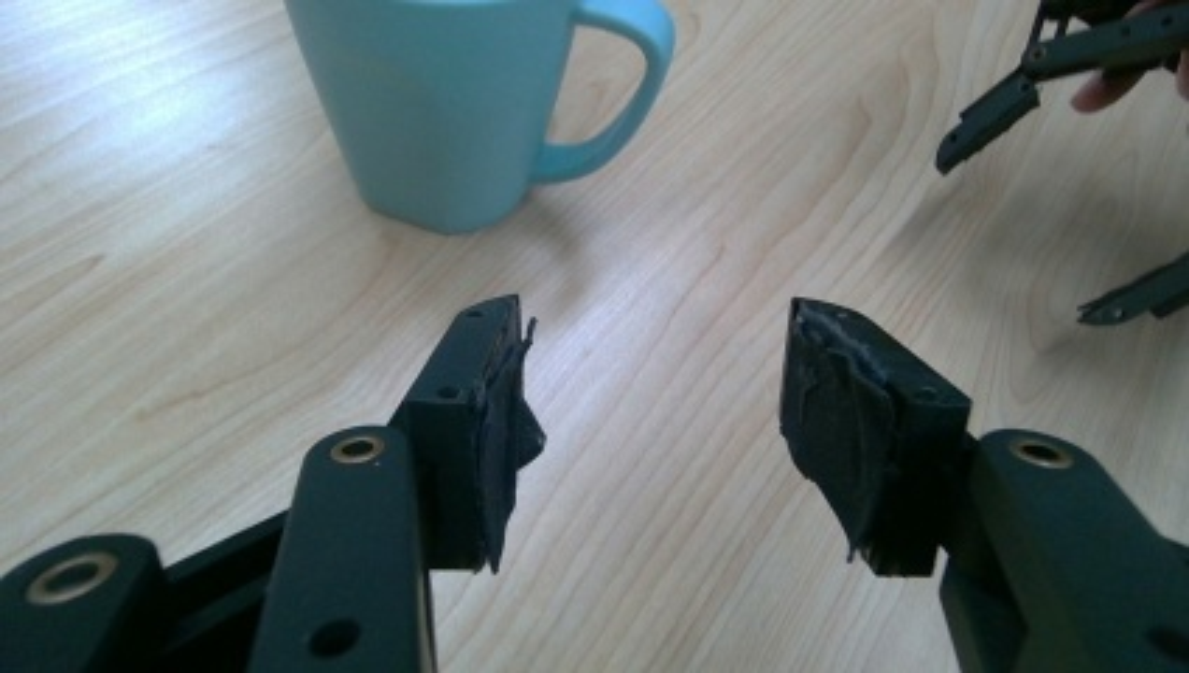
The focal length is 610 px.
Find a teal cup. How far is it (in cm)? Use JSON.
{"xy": [436, 71], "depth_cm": 16.3}
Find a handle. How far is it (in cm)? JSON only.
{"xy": [570, 166], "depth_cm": 21.9}
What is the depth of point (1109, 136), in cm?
33.8
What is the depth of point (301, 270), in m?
0.213
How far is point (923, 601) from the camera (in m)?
0.196
